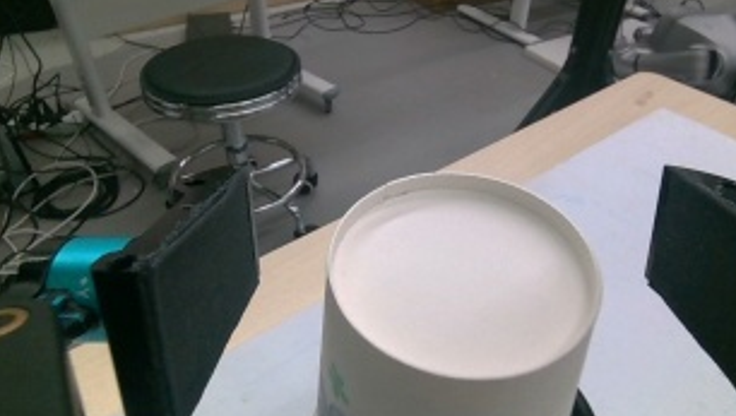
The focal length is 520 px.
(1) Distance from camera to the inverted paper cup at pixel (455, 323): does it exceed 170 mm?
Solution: no
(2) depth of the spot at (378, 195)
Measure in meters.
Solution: 0.115 m
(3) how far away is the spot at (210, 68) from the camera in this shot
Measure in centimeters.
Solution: 107.2 cm
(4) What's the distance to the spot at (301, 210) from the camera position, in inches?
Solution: 54.3 in
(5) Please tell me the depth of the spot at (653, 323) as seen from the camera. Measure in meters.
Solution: 0.323 m
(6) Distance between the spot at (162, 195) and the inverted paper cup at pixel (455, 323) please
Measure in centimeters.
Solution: 144.5 cm
